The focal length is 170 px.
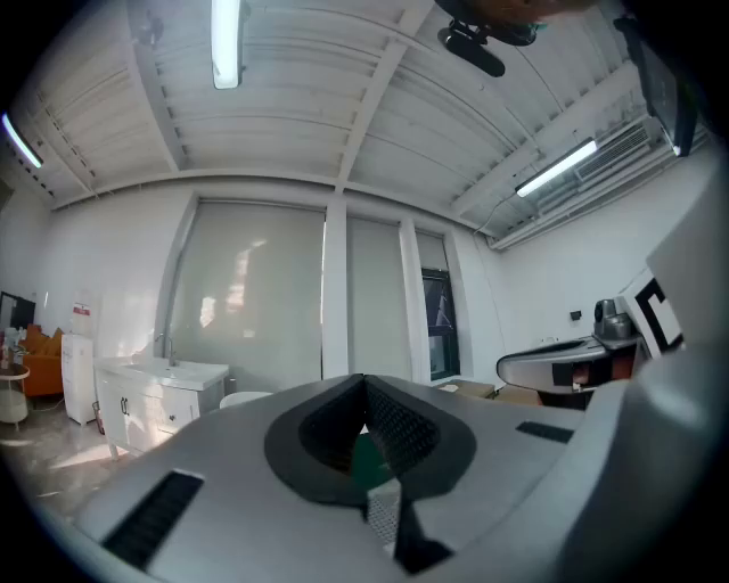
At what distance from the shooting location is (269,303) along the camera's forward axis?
1510 mm

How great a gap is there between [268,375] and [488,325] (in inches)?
113.46

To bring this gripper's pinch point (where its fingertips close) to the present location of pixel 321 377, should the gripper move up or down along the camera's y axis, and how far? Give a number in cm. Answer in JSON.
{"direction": "down", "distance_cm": 76.6}

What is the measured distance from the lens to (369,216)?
2.146 meters

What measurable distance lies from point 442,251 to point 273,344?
259.6 cm

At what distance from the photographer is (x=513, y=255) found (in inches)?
103.29

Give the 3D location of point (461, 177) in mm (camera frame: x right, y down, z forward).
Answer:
(1272, -1485, 1826)

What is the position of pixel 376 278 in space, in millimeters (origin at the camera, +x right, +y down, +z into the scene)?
(146, -149, 1984)

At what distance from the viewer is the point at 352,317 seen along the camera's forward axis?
1767mm

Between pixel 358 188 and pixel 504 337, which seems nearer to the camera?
pixel 358 188

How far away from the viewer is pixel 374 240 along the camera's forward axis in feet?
6.917

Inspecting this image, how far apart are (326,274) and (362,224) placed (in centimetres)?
89.2

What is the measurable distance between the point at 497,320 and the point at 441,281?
1161mm

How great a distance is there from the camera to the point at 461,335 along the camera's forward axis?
2209 millimetres

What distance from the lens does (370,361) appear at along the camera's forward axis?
1.711 m

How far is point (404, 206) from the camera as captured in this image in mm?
2201

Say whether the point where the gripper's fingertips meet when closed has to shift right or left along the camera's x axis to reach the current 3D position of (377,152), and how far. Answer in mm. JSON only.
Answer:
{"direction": "right", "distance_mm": 141}

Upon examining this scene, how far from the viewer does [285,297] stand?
5.174 feet

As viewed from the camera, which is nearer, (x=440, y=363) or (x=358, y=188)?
(x=358, y=188)

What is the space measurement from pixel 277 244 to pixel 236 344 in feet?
3.482

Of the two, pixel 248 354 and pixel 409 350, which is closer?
pixel 248 354

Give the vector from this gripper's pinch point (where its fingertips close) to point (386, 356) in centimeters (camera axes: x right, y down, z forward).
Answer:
(23.9, 65.5, 167.3)

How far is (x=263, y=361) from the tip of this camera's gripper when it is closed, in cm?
165.2

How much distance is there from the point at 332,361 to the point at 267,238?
1.402 m

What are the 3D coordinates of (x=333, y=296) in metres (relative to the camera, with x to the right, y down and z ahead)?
(-0.290, 0.051, 1.621)
